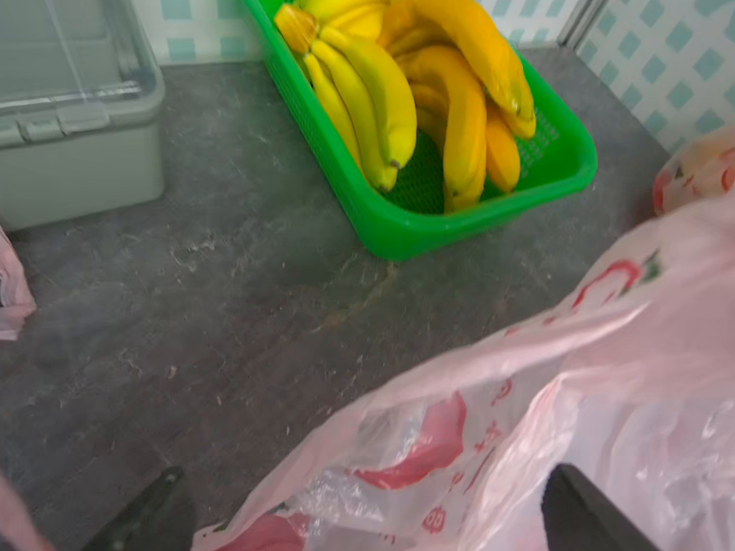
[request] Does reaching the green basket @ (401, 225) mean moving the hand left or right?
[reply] right
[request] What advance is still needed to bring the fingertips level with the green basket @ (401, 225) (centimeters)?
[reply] about 22.2 cm
